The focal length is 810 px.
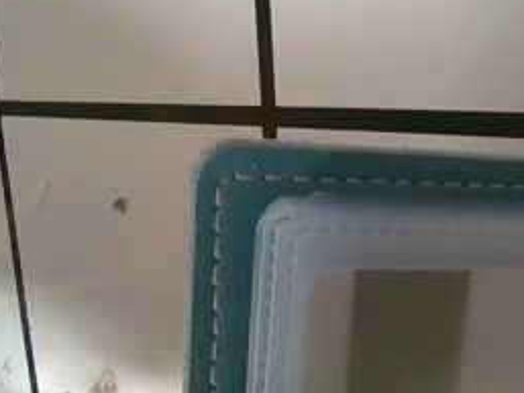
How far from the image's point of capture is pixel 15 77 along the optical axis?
220mm

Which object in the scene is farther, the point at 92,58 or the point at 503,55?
the point at 92,58

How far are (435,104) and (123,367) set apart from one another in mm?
114

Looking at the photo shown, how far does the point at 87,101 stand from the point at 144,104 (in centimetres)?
2.1

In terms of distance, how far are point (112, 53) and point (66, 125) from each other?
0.027m

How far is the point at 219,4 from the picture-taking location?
0.163m

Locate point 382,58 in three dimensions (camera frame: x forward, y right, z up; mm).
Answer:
(138, 21, 23)

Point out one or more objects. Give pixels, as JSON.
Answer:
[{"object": "teal card holder", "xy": [219, 332]}]

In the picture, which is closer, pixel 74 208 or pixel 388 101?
pixel 388 101

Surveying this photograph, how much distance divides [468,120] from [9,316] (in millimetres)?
163

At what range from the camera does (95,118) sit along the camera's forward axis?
0.198m

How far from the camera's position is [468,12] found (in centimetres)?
12.5

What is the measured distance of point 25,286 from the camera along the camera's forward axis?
0.767ft

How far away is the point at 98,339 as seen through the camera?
0.213 metres

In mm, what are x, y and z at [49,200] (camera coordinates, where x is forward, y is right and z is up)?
(218, -53, -2)

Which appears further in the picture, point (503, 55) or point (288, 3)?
point (288, 3)

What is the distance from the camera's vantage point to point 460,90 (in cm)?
12.7

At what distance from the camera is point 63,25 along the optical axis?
0.201 m
